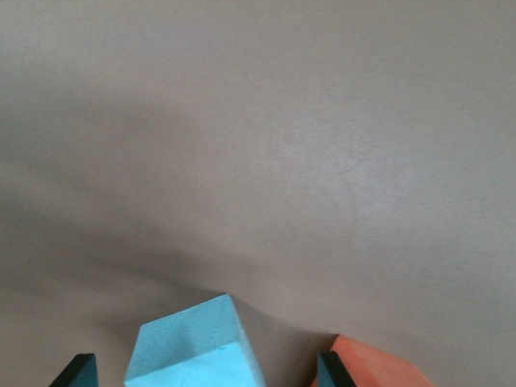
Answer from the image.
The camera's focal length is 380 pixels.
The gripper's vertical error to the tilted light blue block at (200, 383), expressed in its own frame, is 2.1 cm down.
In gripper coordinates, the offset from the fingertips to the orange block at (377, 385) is 8.6 cm to the right, 3.1 cm down and 2.7 cm forward.
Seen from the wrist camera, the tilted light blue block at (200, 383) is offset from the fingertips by 0.5 cm to the left.
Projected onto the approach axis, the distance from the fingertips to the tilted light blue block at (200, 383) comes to 1.4 cm.
